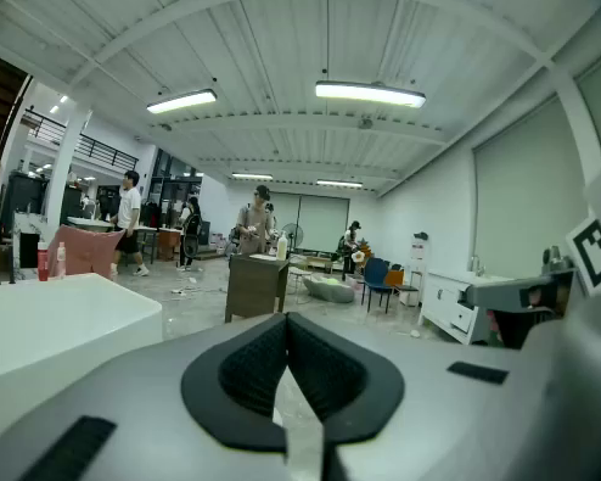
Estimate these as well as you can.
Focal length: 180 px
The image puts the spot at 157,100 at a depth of 1.9 m.
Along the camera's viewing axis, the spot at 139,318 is 0.6 m out.
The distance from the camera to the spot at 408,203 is 4.0 m.
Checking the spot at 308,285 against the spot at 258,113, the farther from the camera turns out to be the spot at 308,285.
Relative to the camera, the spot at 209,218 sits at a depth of 5.5 m.
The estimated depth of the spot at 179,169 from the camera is 5.3 m.
